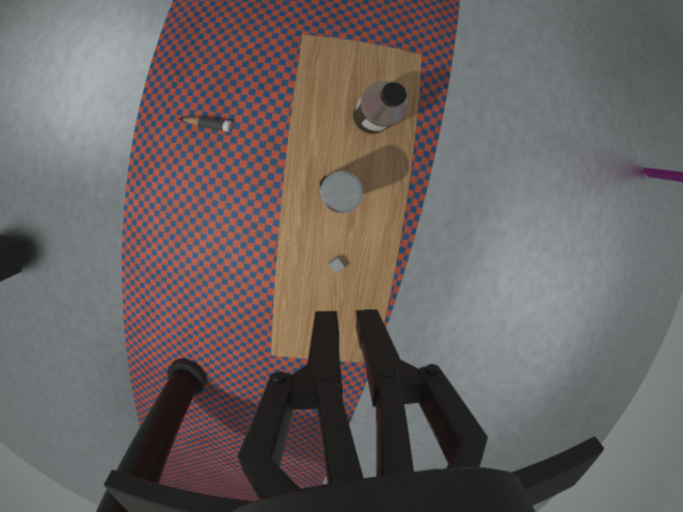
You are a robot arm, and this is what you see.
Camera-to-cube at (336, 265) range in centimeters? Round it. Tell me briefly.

About 50 cm.

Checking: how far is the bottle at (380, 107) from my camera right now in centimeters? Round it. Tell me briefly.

Approximately 34 cm.

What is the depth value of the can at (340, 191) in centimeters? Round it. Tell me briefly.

Roughly 36 cm.

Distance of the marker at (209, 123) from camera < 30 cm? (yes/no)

no

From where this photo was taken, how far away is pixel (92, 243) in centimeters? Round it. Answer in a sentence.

It's about 122 cm away.

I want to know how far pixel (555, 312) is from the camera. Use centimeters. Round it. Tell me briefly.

Somewhere near 162 cm.

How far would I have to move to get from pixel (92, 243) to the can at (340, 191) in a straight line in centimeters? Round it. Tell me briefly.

Looks like 161 cm.

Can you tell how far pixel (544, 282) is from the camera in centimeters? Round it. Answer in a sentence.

The depth is 154 cm.

